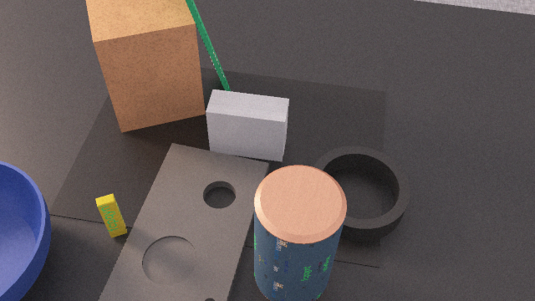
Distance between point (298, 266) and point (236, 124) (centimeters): 18
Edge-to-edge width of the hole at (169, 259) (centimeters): 5
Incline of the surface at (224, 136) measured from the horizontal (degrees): 90
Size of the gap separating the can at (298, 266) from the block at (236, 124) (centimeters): 9
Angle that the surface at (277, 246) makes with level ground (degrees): 90
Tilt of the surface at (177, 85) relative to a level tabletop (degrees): 90
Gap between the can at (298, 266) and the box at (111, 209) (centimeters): 12
